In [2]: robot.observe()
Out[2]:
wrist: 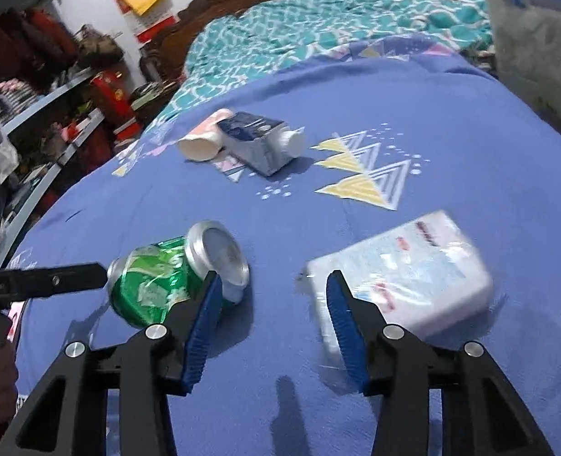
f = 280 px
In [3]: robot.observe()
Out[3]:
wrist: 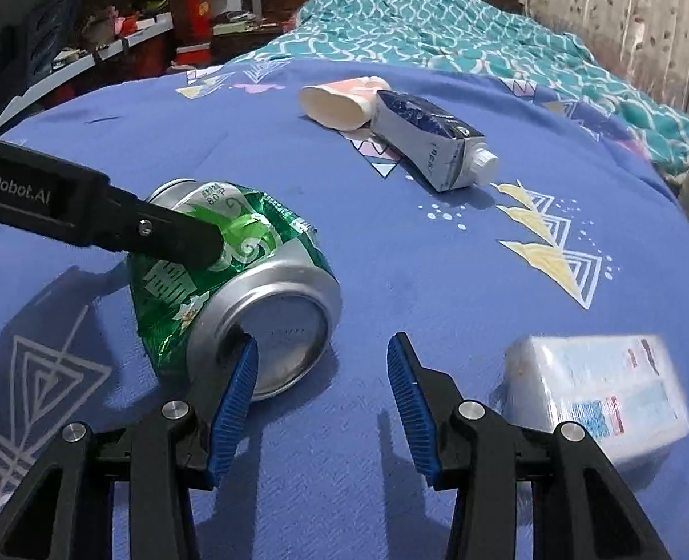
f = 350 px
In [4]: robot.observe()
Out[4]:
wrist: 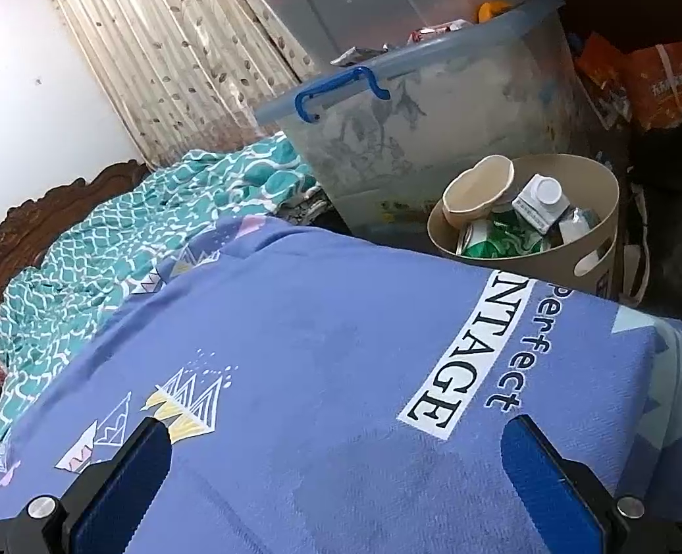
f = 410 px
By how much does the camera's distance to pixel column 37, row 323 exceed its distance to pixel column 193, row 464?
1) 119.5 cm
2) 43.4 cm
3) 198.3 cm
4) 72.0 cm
1

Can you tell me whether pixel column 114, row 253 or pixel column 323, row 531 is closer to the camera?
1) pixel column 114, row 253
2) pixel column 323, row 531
2

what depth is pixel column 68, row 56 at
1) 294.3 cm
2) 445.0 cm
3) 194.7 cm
3

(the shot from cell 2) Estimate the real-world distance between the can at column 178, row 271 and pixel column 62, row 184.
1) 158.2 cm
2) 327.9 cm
1

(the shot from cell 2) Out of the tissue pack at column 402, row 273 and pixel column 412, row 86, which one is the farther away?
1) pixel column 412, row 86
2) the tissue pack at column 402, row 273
1

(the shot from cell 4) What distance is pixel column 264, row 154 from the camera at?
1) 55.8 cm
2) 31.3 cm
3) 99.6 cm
3

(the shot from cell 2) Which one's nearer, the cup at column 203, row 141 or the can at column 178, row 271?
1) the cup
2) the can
2

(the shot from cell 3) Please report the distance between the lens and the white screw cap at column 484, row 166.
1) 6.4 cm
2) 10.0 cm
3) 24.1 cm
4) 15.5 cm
3

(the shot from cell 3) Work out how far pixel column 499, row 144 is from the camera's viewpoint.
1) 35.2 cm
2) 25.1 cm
1

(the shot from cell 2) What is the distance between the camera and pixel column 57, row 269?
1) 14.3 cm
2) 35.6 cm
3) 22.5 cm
1

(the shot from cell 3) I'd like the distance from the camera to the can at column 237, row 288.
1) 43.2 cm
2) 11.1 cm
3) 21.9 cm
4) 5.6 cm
2

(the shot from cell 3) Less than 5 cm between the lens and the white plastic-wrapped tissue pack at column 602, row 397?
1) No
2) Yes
1

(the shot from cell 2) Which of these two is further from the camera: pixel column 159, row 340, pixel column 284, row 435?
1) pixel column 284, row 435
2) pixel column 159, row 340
1

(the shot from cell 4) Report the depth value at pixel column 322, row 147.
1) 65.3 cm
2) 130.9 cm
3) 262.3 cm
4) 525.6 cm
1

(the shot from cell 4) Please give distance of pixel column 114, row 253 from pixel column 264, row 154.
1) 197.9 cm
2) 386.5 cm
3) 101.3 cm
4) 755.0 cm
3

